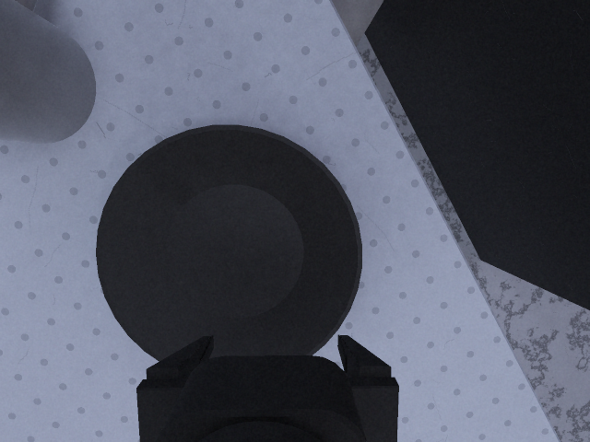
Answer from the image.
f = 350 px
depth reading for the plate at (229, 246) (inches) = 9.1
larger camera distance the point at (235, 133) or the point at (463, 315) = point at (463, 315)
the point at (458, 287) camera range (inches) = 9.7
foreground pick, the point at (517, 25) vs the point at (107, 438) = point at (107, 438)
